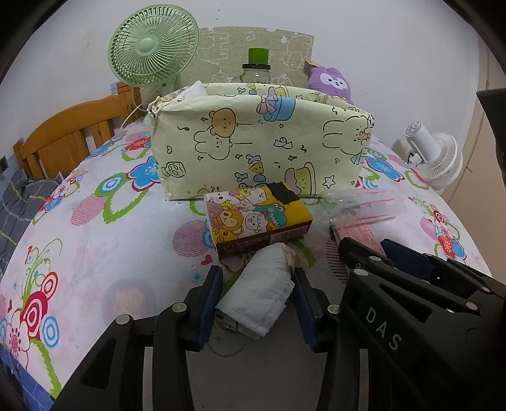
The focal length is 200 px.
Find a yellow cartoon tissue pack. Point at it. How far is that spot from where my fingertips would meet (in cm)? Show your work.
Where the fingertips would meet: pixel (254, 271), depth ≈ 13.1 cm
Yellow cartoon tissue pack: pixel (256, 221), depth ≈ 13.3 cm
Forward = object depth - fingertip depth = 13.3 - 13.1 = 0.2 cm
Right of the fingertips ≈ 0.1 cm
Down from the fingertips ≈ -3.4 cm
Straight-line distance = √(forward² + right² + down²) = √(0.2² + 0.1² + (-3.4)²) = 3.4 cm
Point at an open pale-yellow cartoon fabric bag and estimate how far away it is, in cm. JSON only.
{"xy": [262, 142], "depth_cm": 14.4}
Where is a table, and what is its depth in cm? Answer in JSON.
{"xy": [94, 253], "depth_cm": 12.9}
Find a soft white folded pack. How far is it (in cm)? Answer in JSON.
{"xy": [262, 294], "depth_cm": 9.6}
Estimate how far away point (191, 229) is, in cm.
15.7
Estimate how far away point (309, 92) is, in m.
0.236
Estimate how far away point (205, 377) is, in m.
0.078
